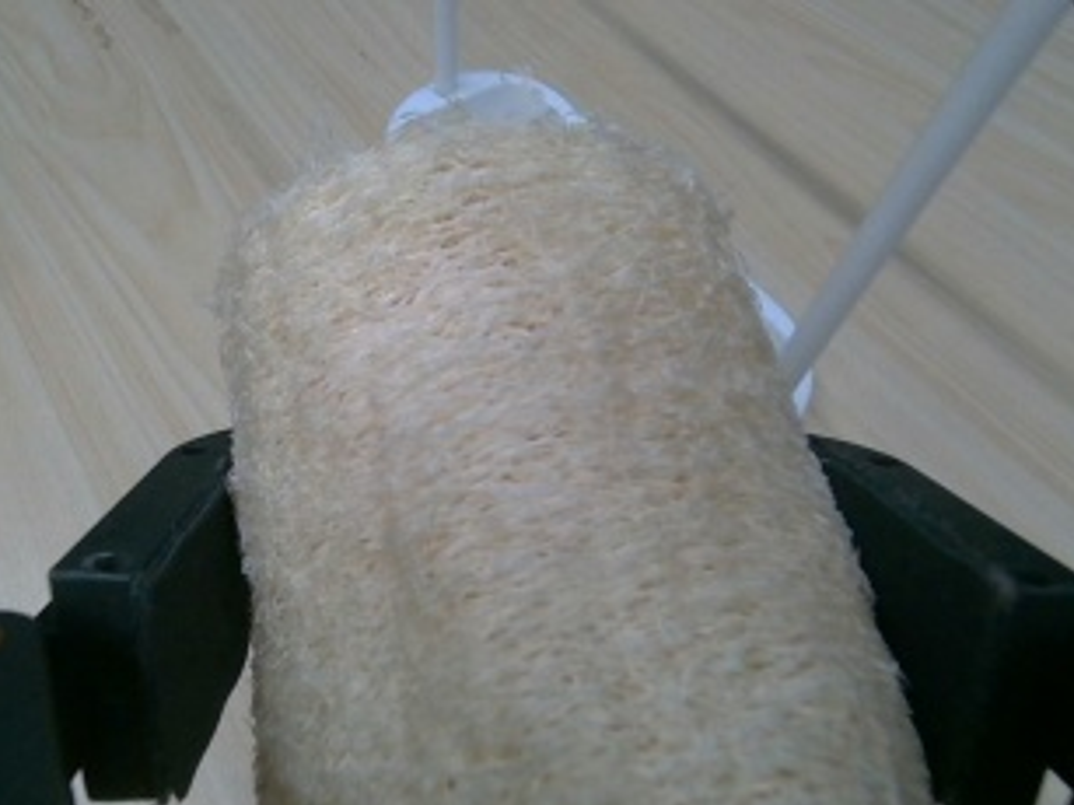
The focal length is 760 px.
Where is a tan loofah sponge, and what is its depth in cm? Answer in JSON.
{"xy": [533, 488], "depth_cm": 6.1}
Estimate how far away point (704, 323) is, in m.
0.072
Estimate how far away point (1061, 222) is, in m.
0.253
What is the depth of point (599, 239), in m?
0.071
